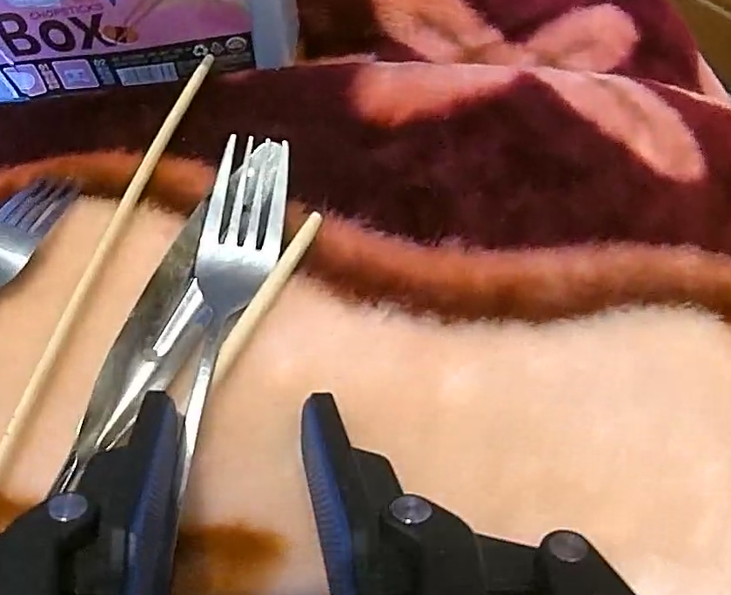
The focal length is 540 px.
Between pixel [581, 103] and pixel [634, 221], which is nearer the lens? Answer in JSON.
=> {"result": "pixel [634, 221]"}
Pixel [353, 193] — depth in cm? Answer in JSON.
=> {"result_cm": 16.4}
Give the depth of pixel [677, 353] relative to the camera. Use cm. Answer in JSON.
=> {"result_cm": 13.4}
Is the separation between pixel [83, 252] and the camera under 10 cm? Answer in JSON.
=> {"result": false}
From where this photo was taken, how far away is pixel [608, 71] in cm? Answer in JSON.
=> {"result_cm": 22.3}
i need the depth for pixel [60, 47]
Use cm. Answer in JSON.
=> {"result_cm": 17.9}
